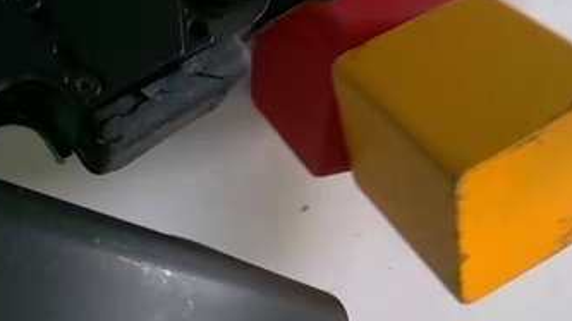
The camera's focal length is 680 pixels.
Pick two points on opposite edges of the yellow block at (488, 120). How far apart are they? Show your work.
Real size ≈ 6.5 cm
Edge pixels: (423, 14), (565, 247)
Size in the image = sqrt((565 - 423)^2 + (247 - 14)^2) = 273 px
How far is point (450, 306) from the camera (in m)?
0.355
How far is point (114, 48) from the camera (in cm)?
8.5
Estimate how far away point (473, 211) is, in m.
0.136
